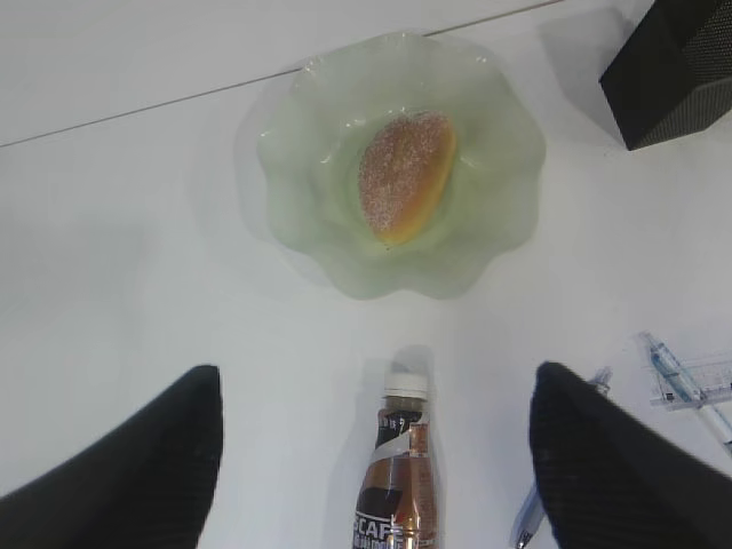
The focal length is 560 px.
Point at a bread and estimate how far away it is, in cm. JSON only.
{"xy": [406, 176], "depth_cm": 41.3}
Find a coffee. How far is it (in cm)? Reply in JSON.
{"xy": [395, 493], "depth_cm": 37.8}
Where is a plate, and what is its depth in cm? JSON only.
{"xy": [299, 219], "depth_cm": 43.9}
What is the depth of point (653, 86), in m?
0.426
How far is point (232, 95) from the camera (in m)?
0.503
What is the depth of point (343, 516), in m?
0.423
